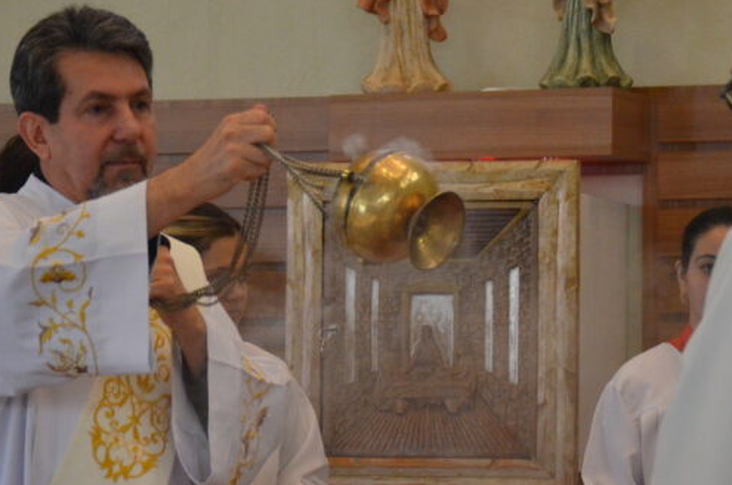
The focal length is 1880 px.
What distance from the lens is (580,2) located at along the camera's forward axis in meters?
5.13

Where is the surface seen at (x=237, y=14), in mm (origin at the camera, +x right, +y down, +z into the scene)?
(-393, -699, 5768)

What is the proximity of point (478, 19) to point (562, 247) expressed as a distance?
3.16 feet

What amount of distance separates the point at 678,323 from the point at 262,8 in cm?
160

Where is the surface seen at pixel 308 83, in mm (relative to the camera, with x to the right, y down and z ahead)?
(-174, -481, 5689)

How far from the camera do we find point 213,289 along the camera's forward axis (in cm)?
286

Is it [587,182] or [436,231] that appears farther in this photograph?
[587,182]

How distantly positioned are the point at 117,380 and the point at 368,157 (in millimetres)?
562

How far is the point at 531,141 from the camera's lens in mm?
5099

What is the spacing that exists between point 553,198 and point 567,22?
1.88ft

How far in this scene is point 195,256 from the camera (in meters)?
3.45

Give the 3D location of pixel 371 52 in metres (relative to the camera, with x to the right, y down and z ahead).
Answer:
(0.02, -0.57, 5.63)

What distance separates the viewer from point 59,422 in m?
3.03

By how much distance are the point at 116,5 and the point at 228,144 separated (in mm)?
3270

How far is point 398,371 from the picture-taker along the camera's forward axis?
4.95 metres

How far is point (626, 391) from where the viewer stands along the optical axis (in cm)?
449

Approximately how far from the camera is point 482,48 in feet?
18.1

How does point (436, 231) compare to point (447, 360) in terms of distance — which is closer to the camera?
point (436, 231)

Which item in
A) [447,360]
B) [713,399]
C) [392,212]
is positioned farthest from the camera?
[447,360]

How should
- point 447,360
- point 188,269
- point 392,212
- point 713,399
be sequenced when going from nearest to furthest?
point 713,399, point 392,212, point 188,269, point 447,360

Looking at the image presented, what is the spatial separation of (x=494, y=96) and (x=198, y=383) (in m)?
2.22

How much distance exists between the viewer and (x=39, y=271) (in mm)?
2833

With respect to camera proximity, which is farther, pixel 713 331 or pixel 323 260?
pixel 323 260
